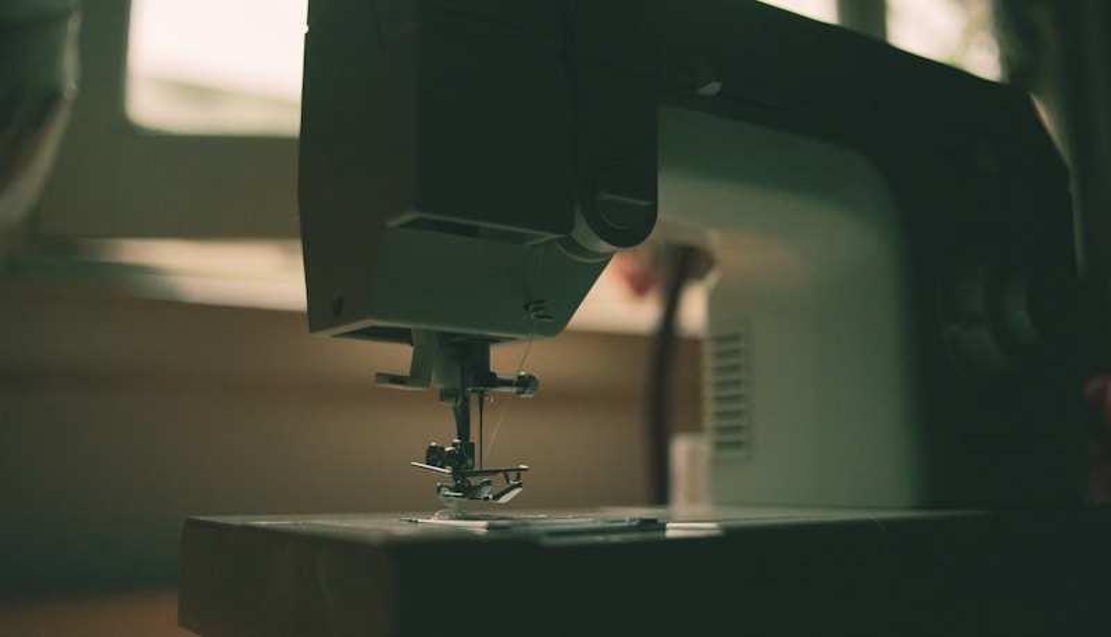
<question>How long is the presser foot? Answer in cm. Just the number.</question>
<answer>3.4</answer>
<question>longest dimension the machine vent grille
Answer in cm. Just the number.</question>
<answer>5.1</answer>
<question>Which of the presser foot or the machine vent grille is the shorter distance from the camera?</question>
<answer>presser foot</answer>
